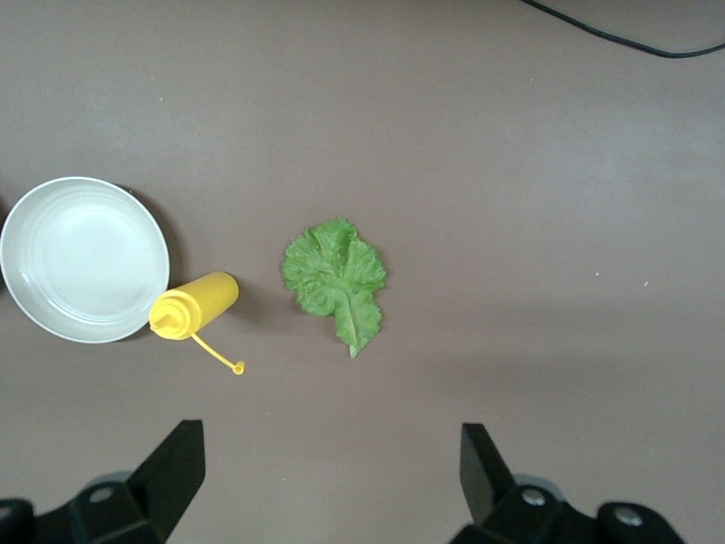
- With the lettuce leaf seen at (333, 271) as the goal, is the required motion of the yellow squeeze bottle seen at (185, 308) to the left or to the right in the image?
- Right.
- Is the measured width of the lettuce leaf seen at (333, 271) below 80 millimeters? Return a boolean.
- False
